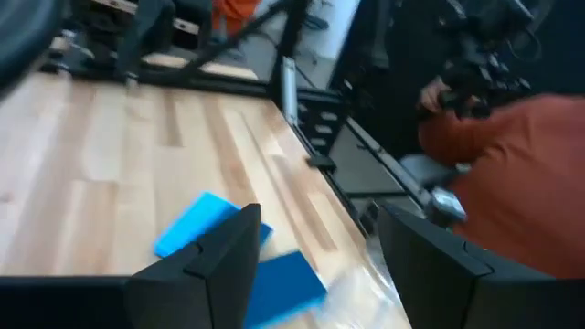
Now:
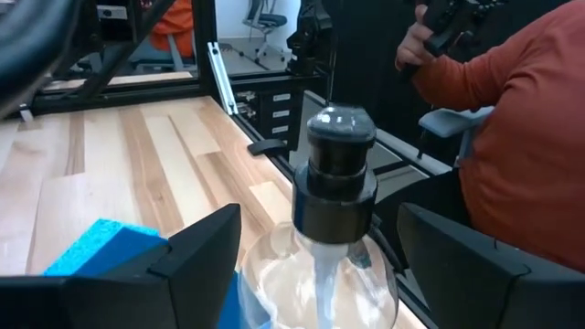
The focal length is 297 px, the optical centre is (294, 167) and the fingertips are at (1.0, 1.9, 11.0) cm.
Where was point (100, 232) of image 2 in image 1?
[209, 202]
